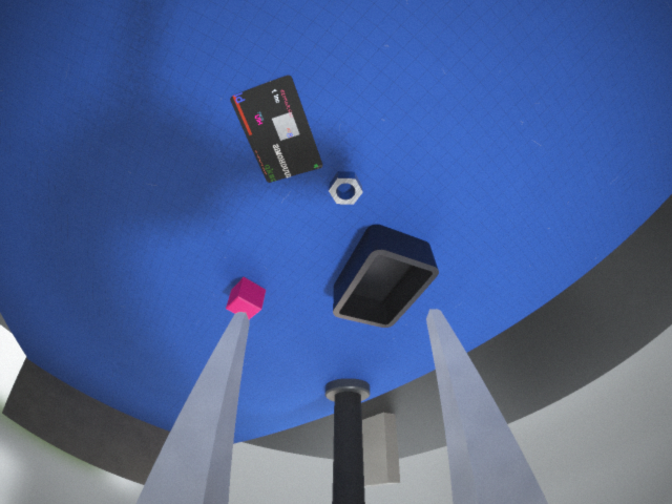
- From this vantage point, how far off is the cube at 246,297, in inches?
- The picture puts the cube at 246,297 at a depth of 13.0 inches.
- How far off is the spot at pixel 426,387 from whoever took this picture, in inches?
- The spot at pixel 426,387 appears at a camera distance of 84.7 inches.
- Does the gap between the lens and the tray at 383,277 exceed 7 inches? Reply YES or NO.
- YES.
- Is the card at 277,129 out past 18 inches from the camera? Reply YES or NO.
- NO.
- camera to the spot at pixel 43,184 distance pls
I need it in inches.
- The estimated depth of the spot at pixel 43,184 from the camera is 9.7 inches.
- How far do you reckon the tray at 383,277 is from the card at 277,129, in inches?
- The straight-line distance between the tray at 383,277 and the card at 277,129 is 7.9 inches.
- Estimate how far from the lens the spot at pixel 482,71 is. I need it in inches.
- The spot at pixel 482,71 is at a depth of 7.5 inches.
